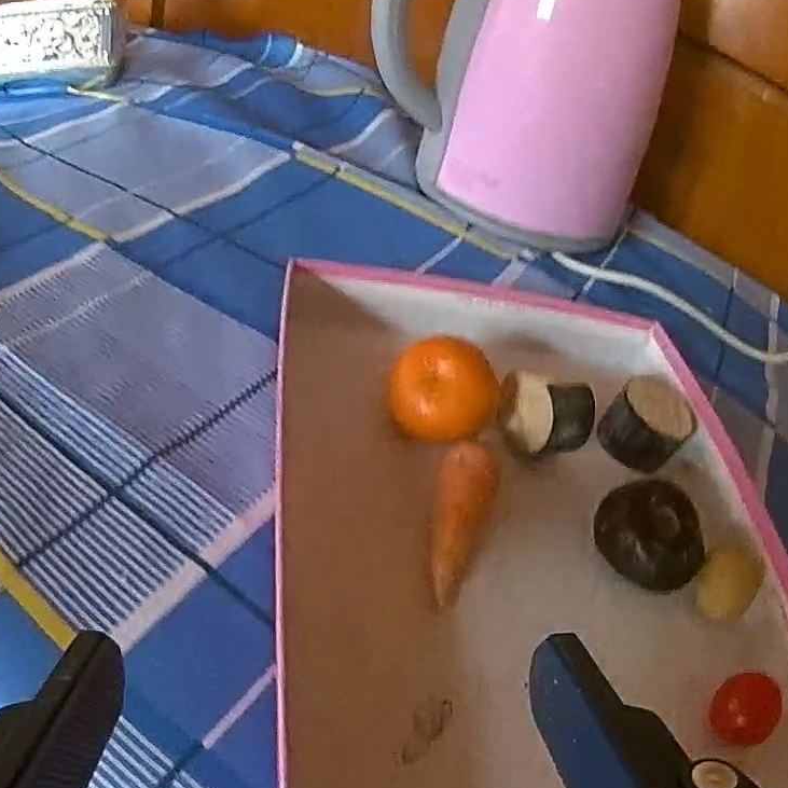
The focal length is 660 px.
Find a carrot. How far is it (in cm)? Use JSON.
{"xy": [465, 494], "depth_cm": 20.8}
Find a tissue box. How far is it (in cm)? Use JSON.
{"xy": [63, 32], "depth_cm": 43.3}
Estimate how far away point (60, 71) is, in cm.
46.1
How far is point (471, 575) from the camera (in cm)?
20.6
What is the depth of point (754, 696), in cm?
16.4
